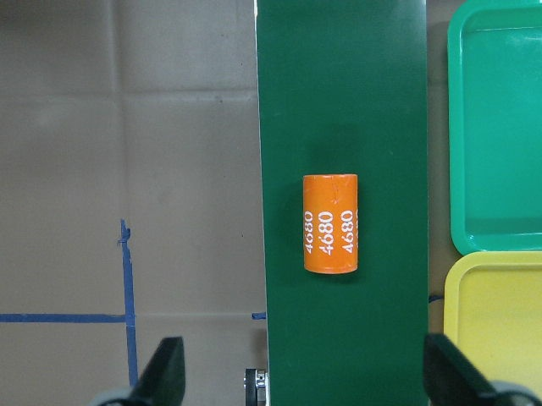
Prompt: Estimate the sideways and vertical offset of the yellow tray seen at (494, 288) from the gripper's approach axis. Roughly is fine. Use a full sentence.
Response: Aligning the claw with the yellow tray seen at (494, 288) in gripper coordinates takes 23 cm to the right and 6 cm down.

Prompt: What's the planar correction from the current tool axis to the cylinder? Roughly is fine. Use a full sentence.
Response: The horizontal and vertical correction to target the cylinder is 4 cm to the right and 5 cm up.

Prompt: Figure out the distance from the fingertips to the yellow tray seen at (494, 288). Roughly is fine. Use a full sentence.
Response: Right now, the yellow tray is 35 cm from the gripper tips.

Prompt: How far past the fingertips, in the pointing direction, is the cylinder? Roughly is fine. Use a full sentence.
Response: Depth-wise, along the approach, the cylinder lies in front of the fingers by 17 cm.

